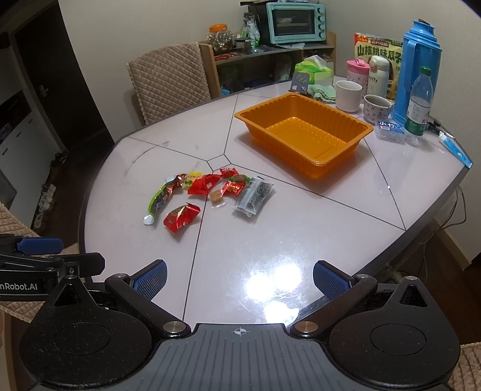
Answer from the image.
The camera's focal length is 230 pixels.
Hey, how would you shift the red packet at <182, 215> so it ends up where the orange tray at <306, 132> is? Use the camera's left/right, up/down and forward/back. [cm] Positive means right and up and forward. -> [27.6, 21.1, 15.7]
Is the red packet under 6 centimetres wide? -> yes
